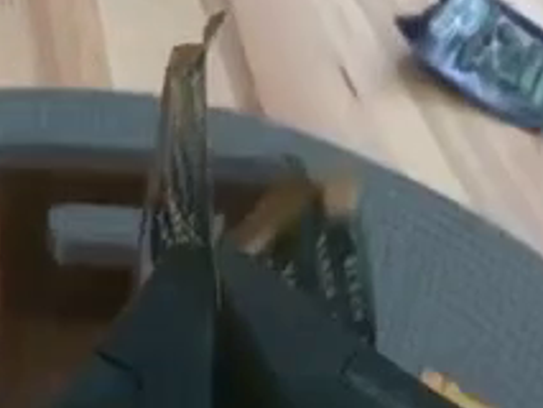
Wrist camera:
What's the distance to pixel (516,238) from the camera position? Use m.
About 0.28 m.
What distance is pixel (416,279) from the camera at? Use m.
About 0.26 m.
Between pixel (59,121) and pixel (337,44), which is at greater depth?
Pixel (337,44).
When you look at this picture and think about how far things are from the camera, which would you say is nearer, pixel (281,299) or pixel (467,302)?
Pixel (281,299).
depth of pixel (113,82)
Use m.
About 0.29 m.
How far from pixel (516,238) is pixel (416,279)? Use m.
About 0.04 m.
